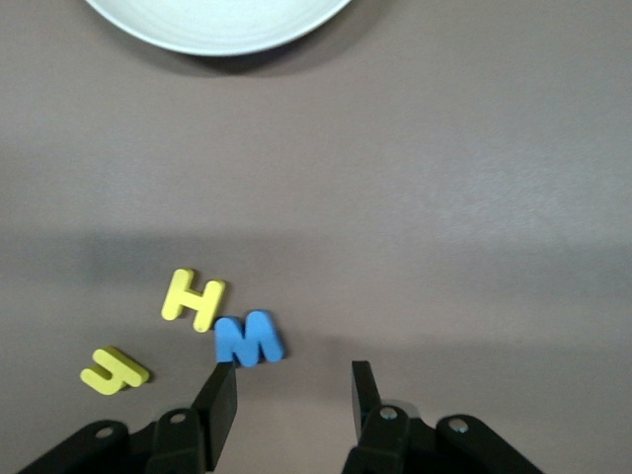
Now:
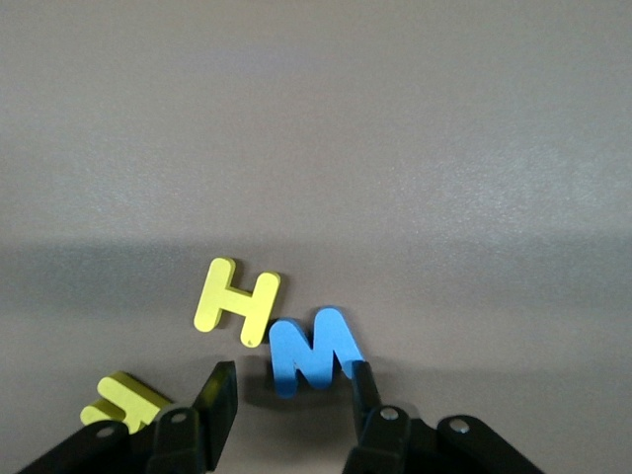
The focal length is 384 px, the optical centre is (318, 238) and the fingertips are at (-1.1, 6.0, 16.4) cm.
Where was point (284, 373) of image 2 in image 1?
[224, 354]
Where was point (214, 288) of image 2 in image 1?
[177, 290]
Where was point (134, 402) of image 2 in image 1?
[119, 367]
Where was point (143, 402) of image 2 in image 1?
[126, 368]
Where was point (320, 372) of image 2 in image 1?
[249, 355]
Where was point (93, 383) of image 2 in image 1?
[89, 353]
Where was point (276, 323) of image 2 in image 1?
[220, 319]
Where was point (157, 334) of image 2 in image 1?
[136, 319]
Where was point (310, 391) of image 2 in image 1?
[242, 368]
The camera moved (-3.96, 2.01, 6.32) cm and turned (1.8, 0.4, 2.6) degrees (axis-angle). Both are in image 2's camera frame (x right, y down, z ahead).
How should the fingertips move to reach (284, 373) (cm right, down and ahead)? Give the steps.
Same point in image 1: (224, 354)
Lens distortion: small
With the camera's turn undone = (224, 354) rotated by (-1.8, -0.4, -2.6) degrees = (226, 372)
Parallax in x = 226 − 284 = -58 px
Pixels from centre = 226 − 318 = -92 px
Depth = (focal length × move right − pixels from centre × move ahead) / parallax = (384 × (-3.96) − (-92) × 6.32) / (-58) = (-1520.64 − (-581.44)) / (-58) = -939.2 / (-58) = 16.2 cm
Right of the camera = (x − centre x) × depth / focal length = (284 − 318) × 16.2 / 384 = -1.4 cm
Down from the camera = (y − centre y) × depth / focal length = (373 − 238) × 16.2 / 384 = 5.7 cm
Offset = (right, down, depth) − fingertips = (-1.4, 5.7, 16.2) − (-1.1, 6.0, 16.4) = (-0.3, -0.3, -0.2) cm
If I closed now, would that point be between the fingertips? yes
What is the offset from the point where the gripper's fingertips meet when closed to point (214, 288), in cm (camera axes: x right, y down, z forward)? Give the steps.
Same point in image 1: (177, 290)
Lens distortion: small
With the camera's turn undone = (177, 290) rotated by (-1.8, -0.4, -2.6) degrees = (176, 309)
Parallax in x = 176 − 214 = -38 px
Pixels from centre = 176 − 318 = -142 px
Depth = (focal length × move right − pixels from centre × move ahead) / parallax = (384 × (-3.96) − (-142) × 6.32) / (-38) = (-1520.64 − (-897.44)) / (-38) = -623.2 / (-38) = 16.4 cm
Right of the camera = (x − centre x) × depth / focal length = (214 − 318) × 16.4 / 384 = -4.4 cm
Down from the camera = (y − centre y) × depth / focal length = (288 − 238) × 16.4 / 384 = 2.1 cm
Offset = (right, down, depth) − fingertips = (-4.4, 2.1, 16.4) − (-1.1, 6.0, 16.4) = (-3.3, -3.9, 0.0) cm
If I closed now, would that point be between the fingertips? no
